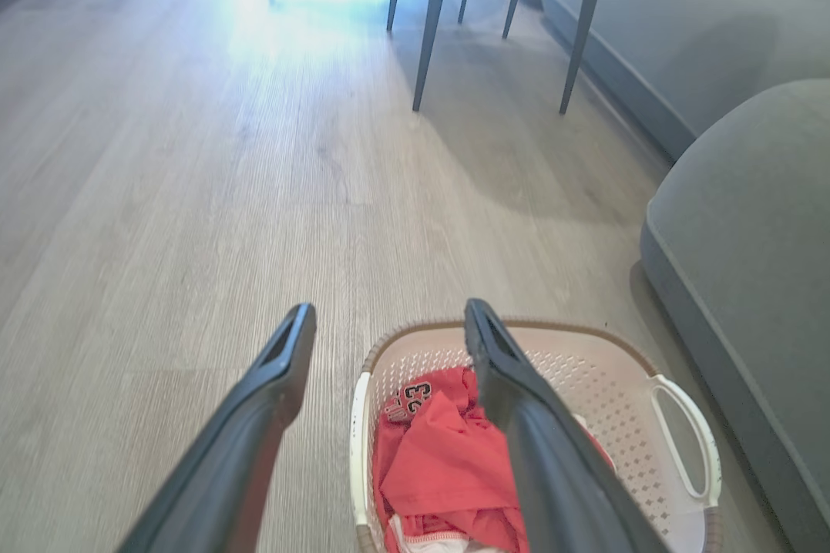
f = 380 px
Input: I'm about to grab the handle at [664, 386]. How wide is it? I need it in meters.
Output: 0.040 m
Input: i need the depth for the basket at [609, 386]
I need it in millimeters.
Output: 411 mm
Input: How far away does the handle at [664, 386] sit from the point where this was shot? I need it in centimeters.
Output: 35.8 cm
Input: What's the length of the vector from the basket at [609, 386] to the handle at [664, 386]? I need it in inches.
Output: 2.4 in
